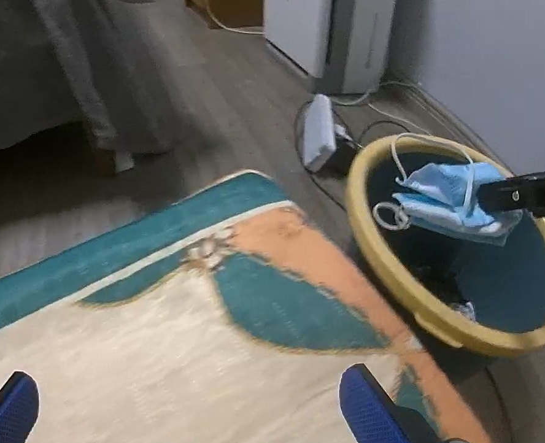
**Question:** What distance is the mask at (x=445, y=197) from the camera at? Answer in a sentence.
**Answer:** The camera is 22.9 cm from the mask at (x=445, y=197).

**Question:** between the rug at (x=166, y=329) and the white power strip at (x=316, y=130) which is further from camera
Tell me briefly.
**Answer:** The white power strip, by depth.

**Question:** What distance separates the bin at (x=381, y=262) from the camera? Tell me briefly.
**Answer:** Looks like 26.9 cm.

